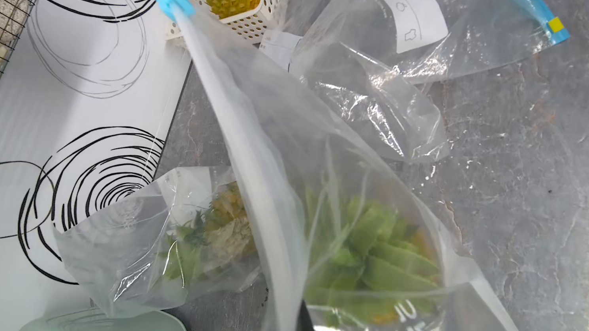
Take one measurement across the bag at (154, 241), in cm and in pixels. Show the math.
Physical span: about 15.0 cm
Edge pixels: (141, 189), (172, 306)
Apparent span = sqrt((172 - 141)^2 + (306 - 189)^2) = 121 px
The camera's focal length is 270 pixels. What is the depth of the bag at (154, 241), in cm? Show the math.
Distance from the camera = focal length * physical span / apparent span = 270 * 15.0 / 121 = 33.5 cm
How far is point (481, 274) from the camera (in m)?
0.277
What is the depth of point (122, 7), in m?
0.519
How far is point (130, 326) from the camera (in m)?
0.393
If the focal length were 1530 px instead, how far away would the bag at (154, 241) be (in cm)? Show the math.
Distance from the camera = focal length * physical span / apparent span = 1530 * 15.0 / 121 = 189.7 cm
